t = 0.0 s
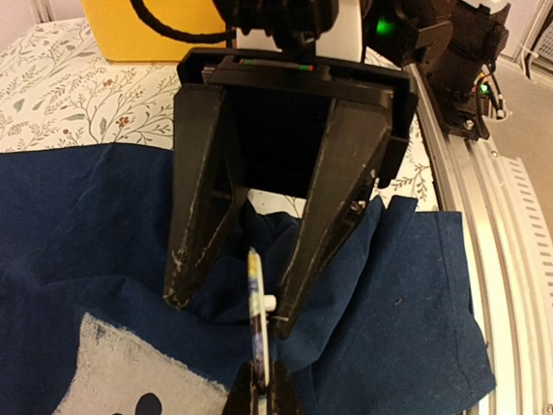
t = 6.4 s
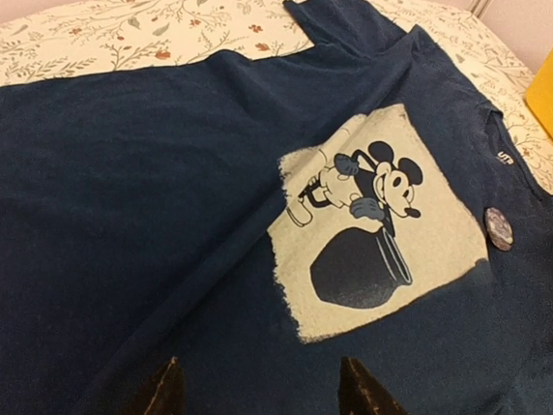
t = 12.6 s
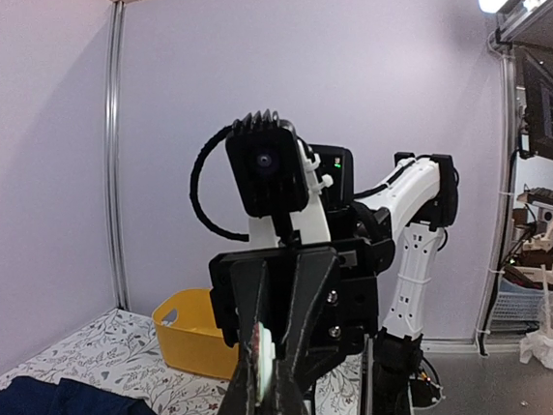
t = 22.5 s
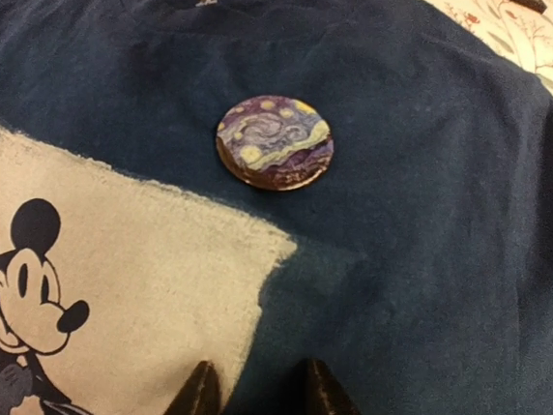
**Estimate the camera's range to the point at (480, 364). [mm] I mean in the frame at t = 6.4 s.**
199

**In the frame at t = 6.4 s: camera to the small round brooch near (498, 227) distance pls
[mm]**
262

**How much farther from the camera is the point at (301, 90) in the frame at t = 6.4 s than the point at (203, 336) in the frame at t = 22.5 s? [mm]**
198

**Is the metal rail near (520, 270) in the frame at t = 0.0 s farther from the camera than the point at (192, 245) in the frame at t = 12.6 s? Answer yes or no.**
no

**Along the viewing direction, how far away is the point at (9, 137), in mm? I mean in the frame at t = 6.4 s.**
211

